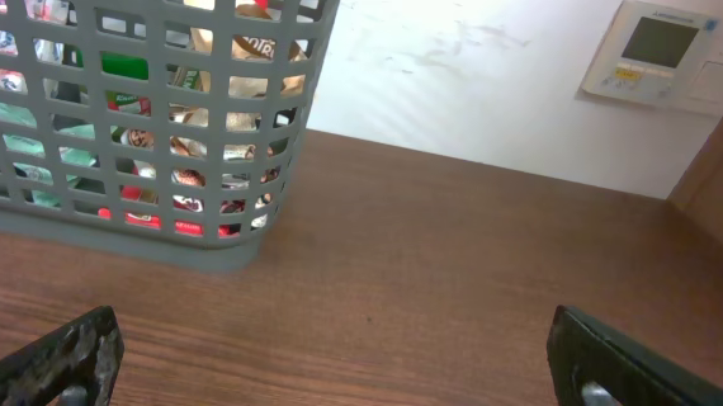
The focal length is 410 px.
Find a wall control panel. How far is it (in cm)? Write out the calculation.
Location: (658, 56)
Opposite edges: (660, 106), (679, 10)
Size in the image = sqrt((679 - 660)^2 + (106 - 10)^2) = 98 px
Actual size ≈ 12.8 cm
Distance from the camera = focal length * actual size / size in the image = 410 * 12.8 / 98 = 53.6 cm
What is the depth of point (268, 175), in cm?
31.3
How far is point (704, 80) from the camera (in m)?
0.56
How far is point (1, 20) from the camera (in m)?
0.22
